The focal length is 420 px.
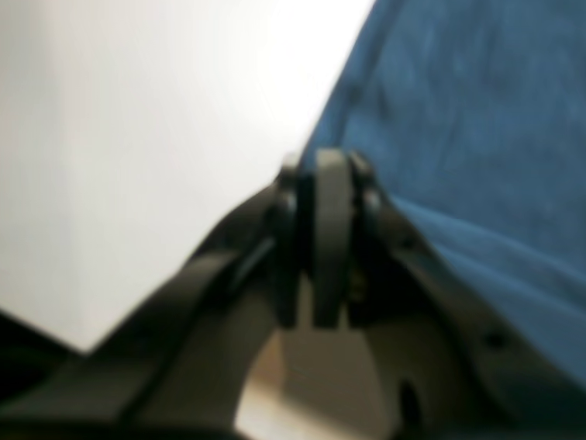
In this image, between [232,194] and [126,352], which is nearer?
[126,352]

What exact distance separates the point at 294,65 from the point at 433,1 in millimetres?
81

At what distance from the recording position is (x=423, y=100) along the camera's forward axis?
204mm

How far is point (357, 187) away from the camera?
0.10m

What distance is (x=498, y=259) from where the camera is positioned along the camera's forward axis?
0.20 m

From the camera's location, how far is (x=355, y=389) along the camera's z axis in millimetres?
190

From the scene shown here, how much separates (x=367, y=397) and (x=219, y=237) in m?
0.14

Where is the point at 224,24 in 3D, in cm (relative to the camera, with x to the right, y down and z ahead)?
(-3.2, -9.2, 19.6)

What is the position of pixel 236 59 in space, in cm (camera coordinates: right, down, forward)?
(-2.6, -7.5, 19.5)

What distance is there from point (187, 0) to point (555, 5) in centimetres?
19.2

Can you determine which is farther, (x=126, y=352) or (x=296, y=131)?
(x=296, y=131)

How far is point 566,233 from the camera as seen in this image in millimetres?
208

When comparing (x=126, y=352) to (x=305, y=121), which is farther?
(x=305, y=121)

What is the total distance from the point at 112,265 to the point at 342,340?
0.347 ft

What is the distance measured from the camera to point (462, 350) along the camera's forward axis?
61 millimetres

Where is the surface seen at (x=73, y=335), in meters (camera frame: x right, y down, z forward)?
(-0.091, 0.048, 0.183)

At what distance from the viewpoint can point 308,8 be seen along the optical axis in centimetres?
20.0

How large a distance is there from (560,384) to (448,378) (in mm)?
15

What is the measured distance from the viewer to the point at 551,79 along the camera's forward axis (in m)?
0.21

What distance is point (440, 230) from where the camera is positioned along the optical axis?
201 millimetres

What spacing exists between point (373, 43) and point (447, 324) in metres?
0.17
